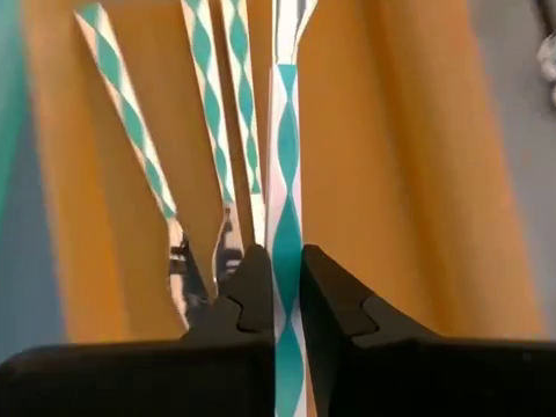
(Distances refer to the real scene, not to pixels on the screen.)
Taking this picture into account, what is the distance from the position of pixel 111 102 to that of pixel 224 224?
88mm

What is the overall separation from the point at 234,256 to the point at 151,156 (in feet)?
0.23

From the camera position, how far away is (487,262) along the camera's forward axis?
188 millimetres

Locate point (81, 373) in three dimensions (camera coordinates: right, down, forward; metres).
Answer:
(-0.018, 0.015, 0.033)

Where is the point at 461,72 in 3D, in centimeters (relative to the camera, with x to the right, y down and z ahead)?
(8.6, -6.4, 18.4)

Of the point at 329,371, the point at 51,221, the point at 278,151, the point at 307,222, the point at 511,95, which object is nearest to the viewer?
the point at 329,371

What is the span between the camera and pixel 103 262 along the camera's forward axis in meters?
0.18

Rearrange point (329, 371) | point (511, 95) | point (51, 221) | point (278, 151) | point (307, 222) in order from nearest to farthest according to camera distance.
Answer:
point (329, 371), point (278, 151), point (51, 221), point (307, 222), point (511, 95)

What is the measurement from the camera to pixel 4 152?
6.93 inches

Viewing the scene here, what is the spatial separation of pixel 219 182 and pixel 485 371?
0.18 m

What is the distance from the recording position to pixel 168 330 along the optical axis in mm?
187

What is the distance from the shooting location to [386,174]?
0.759 ft

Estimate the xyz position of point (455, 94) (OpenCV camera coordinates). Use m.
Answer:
(0.085, -0.055, 0.189)

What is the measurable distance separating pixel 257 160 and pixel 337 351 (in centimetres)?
15.1

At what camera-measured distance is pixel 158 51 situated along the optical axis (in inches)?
8.00

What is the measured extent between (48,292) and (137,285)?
0.141 feet

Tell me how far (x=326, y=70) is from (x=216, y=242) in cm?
12.3

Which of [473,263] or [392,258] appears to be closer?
[473,263]

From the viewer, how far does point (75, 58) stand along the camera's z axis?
0.19 m

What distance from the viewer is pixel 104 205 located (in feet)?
0.61

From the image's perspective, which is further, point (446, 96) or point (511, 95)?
point (511, 95)

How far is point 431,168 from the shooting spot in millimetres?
213

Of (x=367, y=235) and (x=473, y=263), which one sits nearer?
(x=473, y=263)
